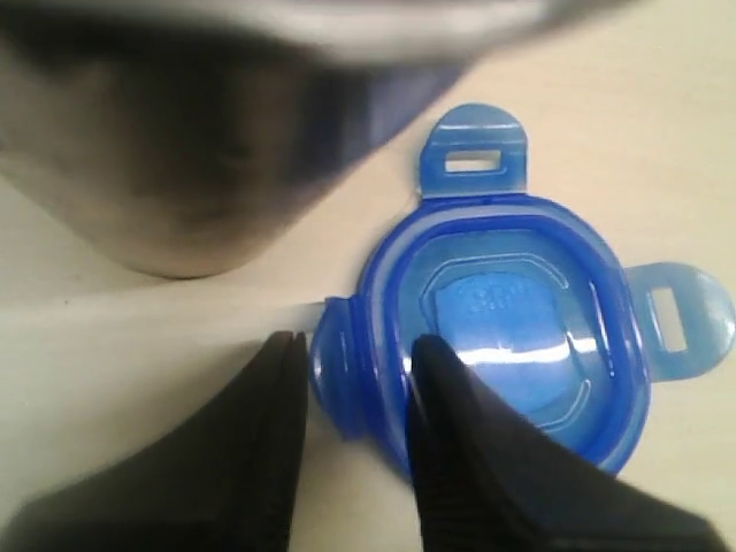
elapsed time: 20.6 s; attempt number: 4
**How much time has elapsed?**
The elapsed time is 20.6 seconds.

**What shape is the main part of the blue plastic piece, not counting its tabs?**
It is a square with well-rounded corners.

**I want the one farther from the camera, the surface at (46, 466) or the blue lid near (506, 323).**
blue lid near (506, 323)

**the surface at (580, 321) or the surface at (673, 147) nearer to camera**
surface at (580, 321)

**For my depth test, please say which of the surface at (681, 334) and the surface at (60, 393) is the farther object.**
surface at (681, 334)

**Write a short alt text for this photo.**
A translucent blue plastic lid with side tabs lies on a pale surface near a gripper's dark fingers.

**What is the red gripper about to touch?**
The gripper fingers are black, not red.

